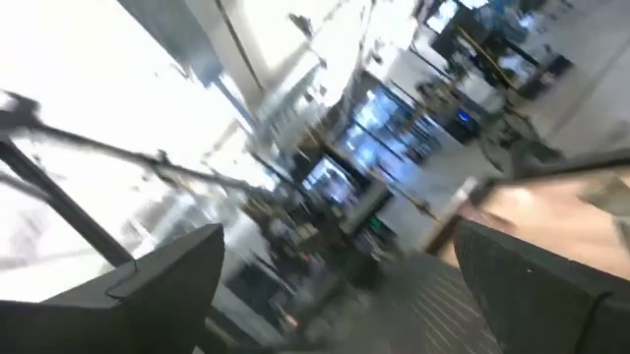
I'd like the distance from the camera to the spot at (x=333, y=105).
4.7 m.
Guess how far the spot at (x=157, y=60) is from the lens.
2.7 m.
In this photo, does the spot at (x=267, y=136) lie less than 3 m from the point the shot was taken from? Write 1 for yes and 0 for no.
0
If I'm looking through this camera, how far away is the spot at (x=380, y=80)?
4.7 m.
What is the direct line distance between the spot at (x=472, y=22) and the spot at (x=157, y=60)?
3.8 m.
